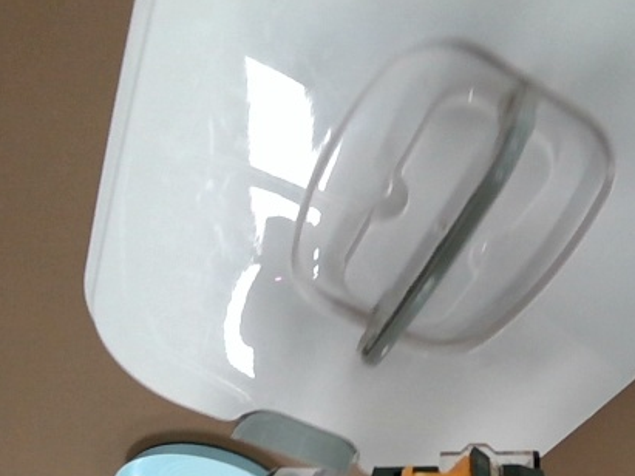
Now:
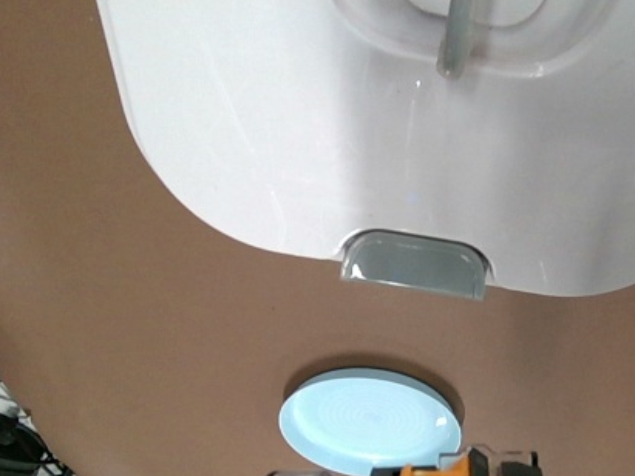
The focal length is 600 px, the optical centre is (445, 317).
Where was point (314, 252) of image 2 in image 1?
[217, 413]
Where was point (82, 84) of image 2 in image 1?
[22, 161]
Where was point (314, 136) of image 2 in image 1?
[245, 345]
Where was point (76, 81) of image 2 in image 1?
[17, 157]
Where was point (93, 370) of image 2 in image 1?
out of view
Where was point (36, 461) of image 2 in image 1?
out of view
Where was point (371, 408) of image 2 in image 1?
out of view
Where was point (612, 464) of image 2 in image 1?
out of view
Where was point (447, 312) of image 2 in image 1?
hidden
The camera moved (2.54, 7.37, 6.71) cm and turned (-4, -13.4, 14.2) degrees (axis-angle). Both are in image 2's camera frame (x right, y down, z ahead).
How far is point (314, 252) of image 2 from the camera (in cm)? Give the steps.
Match in image 1: (217, 413)
Lens distortion: small
Without the rotation = (217, 413) rotated by (4, 13.4, -14.2) degrees = (390, 400)
Shift in y = 400 − 252 = 148 px
Pixels from centre = 400 − 317 = 83 px
Depth = (focal length × move down − pixels from centre × move ahead) / shift = (600 × 7.37 − 83 × 6.71) / 148 = (4422 − 556.93) / 148 = 3865.07 / 148 = 26.1 cm
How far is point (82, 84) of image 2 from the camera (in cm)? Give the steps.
Match in image 1: (22, 161)
Lens distortion: small
Without the rotation = (22, 161) rotated by (4, 13.4, -14.2) degrees = (174, 220)
Shift in y = 220 − 84 = 136 px
Pixels from centre = 220 − 317 = -97 px
Depth = (focal length × move down − pixels from centre × move ahead) / shift = (600 × 7.37 − (-97) × 6.71) / 136 = (4422 − (-650.87)) / 136 = 5072.87 / 136 = 37.3 cm
